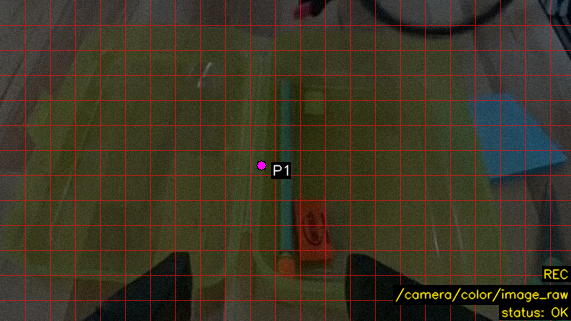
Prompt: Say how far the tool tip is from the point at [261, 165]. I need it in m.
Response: ~0.220 m

